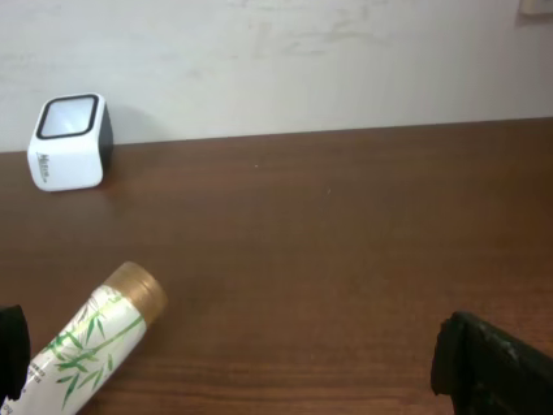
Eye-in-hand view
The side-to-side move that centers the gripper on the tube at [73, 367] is 9.4 cm left.
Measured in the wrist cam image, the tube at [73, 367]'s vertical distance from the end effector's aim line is 14.2 cm down.
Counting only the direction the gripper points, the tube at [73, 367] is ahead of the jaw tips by 11.5 cm.
